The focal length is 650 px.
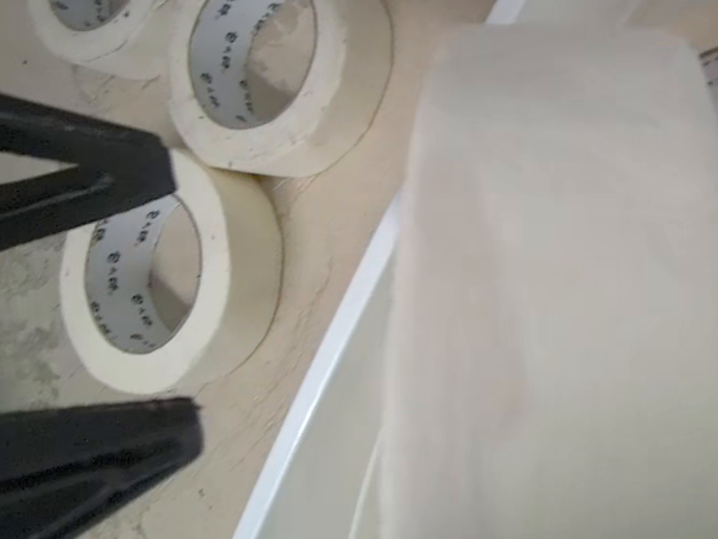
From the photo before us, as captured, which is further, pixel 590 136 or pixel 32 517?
pixel 32 517

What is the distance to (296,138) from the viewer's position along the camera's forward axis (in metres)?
0.34

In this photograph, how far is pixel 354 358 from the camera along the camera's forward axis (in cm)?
25.4

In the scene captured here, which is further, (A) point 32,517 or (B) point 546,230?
(A) point 32,517

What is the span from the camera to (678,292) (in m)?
0.06

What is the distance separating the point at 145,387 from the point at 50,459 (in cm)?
25.7

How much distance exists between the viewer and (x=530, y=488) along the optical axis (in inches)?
2.47

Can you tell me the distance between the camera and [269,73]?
400 mm

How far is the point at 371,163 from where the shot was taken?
0.36 m

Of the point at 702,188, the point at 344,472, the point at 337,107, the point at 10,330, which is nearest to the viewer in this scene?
the point at 702,188

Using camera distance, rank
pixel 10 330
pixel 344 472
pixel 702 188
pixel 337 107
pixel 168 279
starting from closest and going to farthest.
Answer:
pixel 702 188, pixel 344 472, pixel 337 107, pixel 168 279, pixel 10 330

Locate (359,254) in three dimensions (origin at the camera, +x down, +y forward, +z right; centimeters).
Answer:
(-0.8, 36.1, 0.2)

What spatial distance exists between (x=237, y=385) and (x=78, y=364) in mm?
121

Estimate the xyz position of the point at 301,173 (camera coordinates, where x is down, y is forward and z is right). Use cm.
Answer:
(-4.9, 37.4, -2.8)

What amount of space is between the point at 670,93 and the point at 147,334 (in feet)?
1.25

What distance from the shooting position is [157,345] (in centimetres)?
41.6

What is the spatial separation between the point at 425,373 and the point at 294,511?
0.739ft

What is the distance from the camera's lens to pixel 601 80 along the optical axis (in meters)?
0.07

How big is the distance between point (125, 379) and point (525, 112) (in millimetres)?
356

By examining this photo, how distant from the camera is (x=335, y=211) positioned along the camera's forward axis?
0.37 meters

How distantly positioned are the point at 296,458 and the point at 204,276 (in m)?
0.13

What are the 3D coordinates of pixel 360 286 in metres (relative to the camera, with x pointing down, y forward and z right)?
(0.005, 0.245, 0.002)
